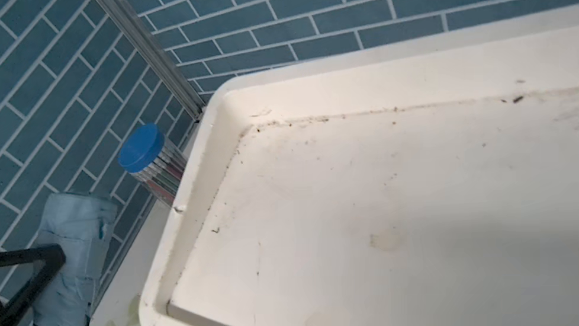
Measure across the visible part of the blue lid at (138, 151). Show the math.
Real size ≈ 6.7 cm
Endpoints: (123, 168), (159, 129)
Size in the image = √((159 - 123)² + (168 - 129)²) = 53 px
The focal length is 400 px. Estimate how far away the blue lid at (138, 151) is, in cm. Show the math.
Distance = focal length · real size / size in the image = 400 · 6.7 / 53 = 50.6 cm
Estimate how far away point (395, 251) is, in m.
0.217
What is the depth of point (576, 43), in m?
0.201
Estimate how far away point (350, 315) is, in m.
0.209
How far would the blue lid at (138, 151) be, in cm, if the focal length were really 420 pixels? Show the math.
Distance = focal length · real size / size in the image = 420 · 6.7 / 53 = 53.1 cm
